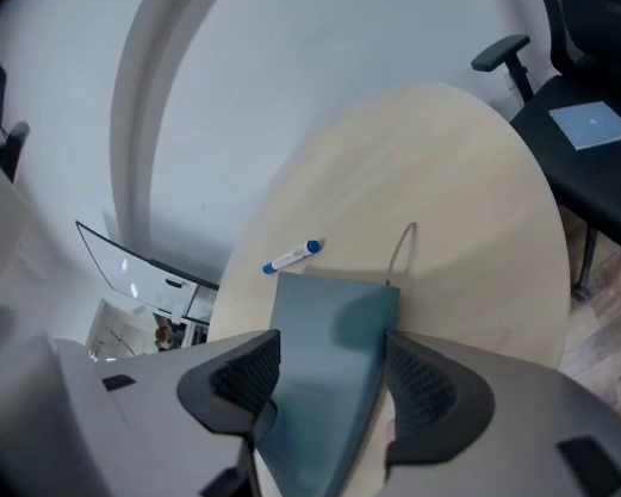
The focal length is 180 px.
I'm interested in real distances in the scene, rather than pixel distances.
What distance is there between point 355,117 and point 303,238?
11.17 inches

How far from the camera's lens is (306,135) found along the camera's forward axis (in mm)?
671

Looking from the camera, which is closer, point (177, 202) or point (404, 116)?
point (404, 116)

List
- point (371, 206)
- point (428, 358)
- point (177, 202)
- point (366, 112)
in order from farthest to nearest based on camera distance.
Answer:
1. point (177, 202)
2. point (366, 112)
3. point (371, 206)
4. point (428, 358)

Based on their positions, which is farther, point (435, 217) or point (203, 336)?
point (203, 336)

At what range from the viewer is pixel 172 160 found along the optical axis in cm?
76.0

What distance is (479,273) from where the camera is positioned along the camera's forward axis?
0.076 metres

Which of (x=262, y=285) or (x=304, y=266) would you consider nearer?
(x=304, y=266)

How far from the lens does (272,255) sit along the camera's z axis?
1.158 feet

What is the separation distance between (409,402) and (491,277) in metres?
0.077

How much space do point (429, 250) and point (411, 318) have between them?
0.047 metres

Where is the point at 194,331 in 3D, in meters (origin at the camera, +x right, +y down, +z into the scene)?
(-1.586, 1.135, 2.148)

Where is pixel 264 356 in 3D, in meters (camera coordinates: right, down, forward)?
(-0.023, 0.053, 0.081)

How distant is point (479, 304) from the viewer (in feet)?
0.232

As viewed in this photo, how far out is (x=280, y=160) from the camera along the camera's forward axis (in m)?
0.776

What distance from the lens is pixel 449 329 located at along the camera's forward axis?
0.080 metres

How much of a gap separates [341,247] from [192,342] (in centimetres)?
282.1

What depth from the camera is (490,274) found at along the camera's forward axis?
0.231 feet

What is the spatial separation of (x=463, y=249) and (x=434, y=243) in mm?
20

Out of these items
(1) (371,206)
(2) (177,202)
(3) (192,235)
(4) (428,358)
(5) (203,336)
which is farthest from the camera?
(5) (203,336)

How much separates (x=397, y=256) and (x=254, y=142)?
812mm

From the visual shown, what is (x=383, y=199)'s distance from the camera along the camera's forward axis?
0.162 m

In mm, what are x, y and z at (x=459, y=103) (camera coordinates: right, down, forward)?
(150, -150, 116)
